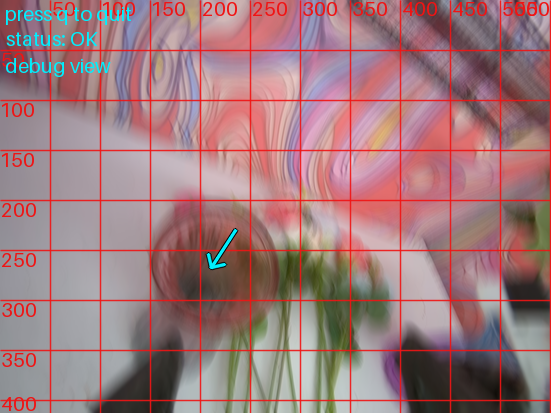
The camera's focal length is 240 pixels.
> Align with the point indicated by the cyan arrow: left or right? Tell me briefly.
Left, no doubt.
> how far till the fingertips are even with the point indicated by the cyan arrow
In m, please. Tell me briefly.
0.138 m in the pointing direction.
